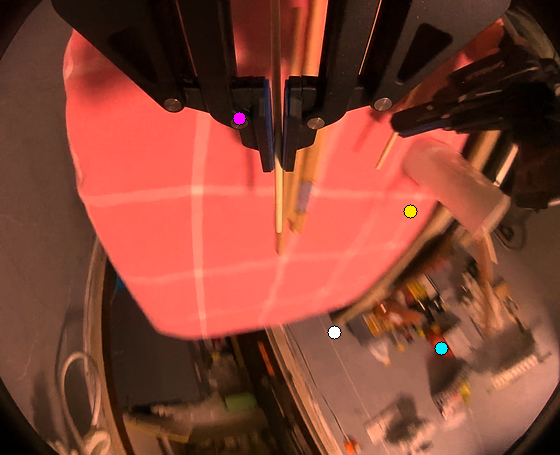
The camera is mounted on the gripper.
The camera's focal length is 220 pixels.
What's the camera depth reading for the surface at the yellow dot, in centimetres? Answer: ~31.7 cm
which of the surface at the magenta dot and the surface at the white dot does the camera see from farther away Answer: the surface at the white dot
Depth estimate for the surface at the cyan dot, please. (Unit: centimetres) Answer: ~70.3 cm
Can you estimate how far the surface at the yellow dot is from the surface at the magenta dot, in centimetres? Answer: ~33.5 cm
